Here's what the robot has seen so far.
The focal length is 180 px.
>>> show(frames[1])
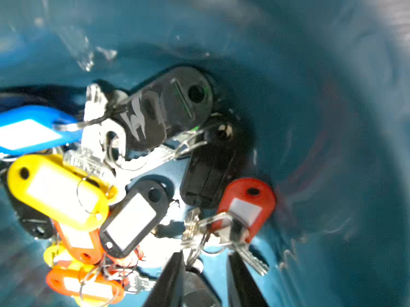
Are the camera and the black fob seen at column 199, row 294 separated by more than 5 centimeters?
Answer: yes
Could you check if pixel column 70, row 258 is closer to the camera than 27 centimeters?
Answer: yes
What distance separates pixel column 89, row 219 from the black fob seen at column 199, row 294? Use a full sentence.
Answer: As the crow flies, pixel column 89, row 219 to the black fob seen at column 199, row 294 is 7.6 centimeters.
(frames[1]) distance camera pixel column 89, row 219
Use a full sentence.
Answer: Pixel column 89, row 219 is at a depth of 9.3 centimeters.
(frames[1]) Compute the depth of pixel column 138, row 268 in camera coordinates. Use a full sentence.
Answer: The photo places pixel column 138, row 268 at a depth of 11.9 centimeters.
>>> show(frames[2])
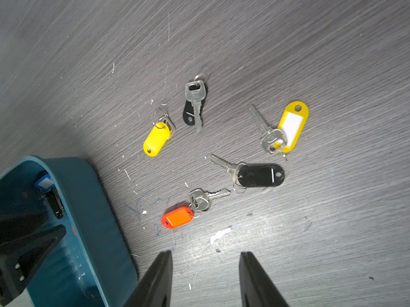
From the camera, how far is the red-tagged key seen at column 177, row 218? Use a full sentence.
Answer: In this image, the depth of the red-tagged key seen at column 177, row 218 is roughly 24.5 centimeters.
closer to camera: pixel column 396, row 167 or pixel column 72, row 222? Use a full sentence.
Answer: Weighing pixel column 396, row 167 against pixel column 72, row 222 for camera distance, the nearer is pixel column 396, row 167.
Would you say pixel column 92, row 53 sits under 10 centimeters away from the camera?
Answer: no
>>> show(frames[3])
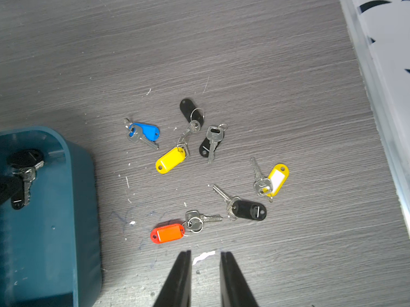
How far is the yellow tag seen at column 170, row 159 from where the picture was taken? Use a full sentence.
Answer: In camera coordinates, the yellow tag seen at column 170, row 159 has a depth of 27.4 centimeters.
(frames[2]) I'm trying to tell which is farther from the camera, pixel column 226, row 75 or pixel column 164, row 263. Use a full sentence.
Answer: Checking pixel column 226, row 75 against pixel column 164, row 263, the farther from the camera turns out to be pixel column 226, row 75.
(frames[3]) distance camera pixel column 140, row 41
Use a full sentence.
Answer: In camera coordinates, pixel column 140, row 41 has a depth of 32.0 centimeters.
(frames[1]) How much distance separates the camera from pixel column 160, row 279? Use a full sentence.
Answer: The distance from the camera to pixel column 160, row 279 is 7.9 centimeters.
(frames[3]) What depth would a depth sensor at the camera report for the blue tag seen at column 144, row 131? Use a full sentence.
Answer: Seen from the camera, the blue tag seen at column 144, row 131 lies at a depth of 29.1 centimeters.
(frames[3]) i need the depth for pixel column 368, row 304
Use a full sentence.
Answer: The distance from the camera to pixel column 368, row 304 is 23.2 centimeters.
